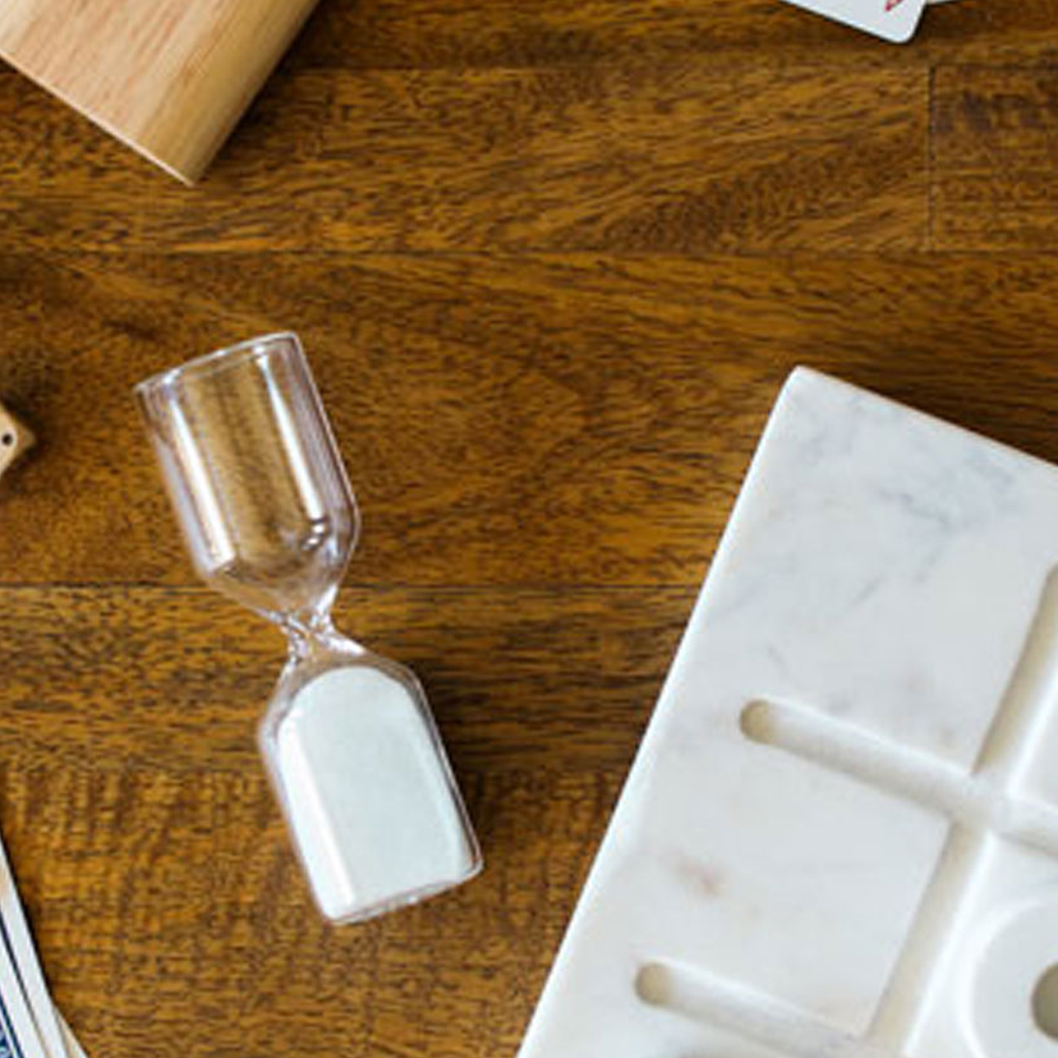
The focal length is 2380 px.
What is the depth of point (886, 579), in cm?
47.0
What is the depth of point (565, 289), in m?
0.494
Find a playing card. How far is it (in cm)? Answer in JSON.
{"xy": [12, 935], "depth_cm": 49.4}
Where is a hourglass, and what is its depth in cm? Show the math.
Location: (293, 579)
Endpoints: (215, 354), (406, 904)
Apparent size = √((406 − 215)² + (904 − 354)²) = 582 px
True size ≈ 11.6 cm
Depth = focal length × true size / apparent size = 2380 × 11.6 / 582 = 47.4 cm
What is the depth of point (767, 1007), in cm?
46.8
